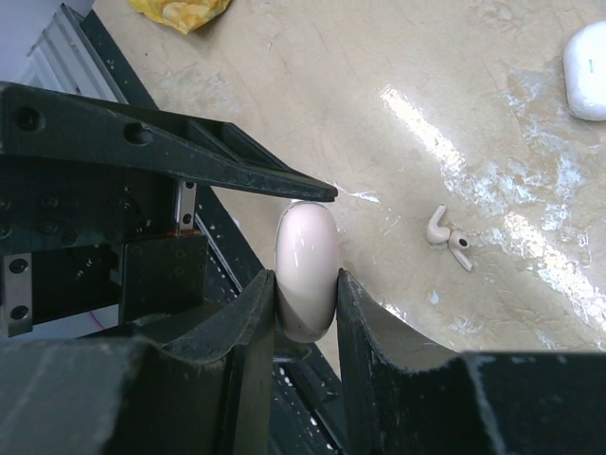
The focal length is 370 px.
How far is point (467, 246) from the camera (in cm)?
27.7
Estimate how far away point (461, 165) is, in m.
0.30
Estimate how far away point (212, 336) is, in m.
0.08
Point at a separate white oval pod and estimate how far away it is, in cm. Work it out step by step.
Position in the image: (308, 237)
Edge pixels: (304, 342), (309, 203)
Size in the image = √((309 − 304)² + (342 − 203)²) = 139 px
True size ≈ 4.9 cm
Distance from the camera = focal length × true size / size in the image = 370 × 4.9 / 139 = 13.0 cm
